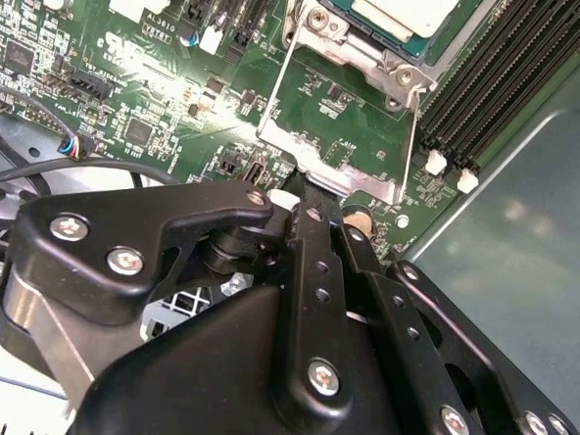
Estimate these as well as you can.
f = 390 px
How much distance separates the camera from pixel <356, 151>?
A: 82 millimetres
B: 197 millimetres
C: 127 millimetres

B

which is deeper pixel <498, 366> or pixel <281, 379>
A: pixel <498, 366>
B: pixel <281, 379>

A

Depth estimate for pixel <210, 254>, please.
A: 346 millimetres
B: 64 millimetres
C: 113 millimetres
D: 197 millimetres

C

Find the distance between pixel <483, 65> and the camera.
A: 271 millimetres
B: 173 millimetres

B

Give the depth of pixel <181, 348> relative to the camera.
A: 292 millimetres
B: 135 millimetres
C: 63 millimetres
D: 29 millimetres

C

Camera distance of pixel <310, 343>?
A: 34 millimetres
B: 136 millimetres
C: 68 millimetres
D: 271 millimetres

C

